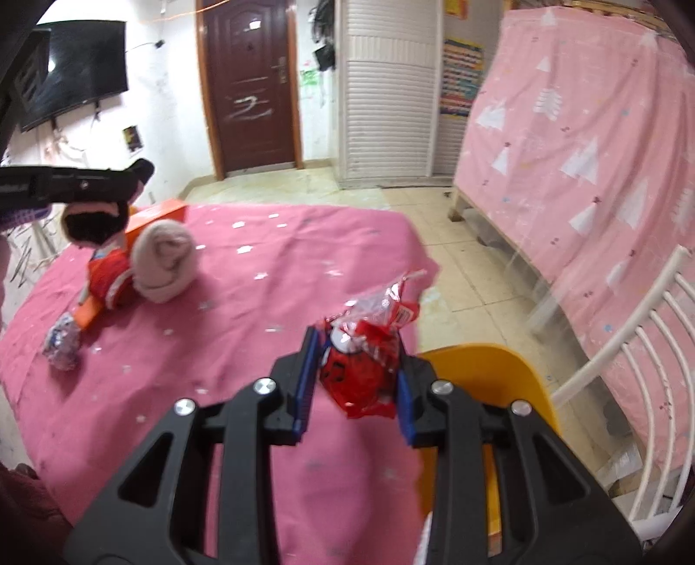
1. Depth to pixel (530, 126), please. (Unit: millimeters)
Close to 907 mm.
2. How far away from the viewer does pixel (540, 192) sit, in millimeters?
It's about 934 mm away.
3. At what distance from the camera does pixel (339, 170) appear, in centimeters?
Depth: 193.9 cm.
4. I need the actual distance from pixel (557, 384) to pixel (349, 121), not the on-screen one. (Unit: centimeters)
They're about 197.8 cm apart.
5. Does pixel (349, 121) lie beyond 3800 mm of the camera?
Nope.
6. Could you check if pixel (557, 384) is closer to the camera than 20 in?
Nope.
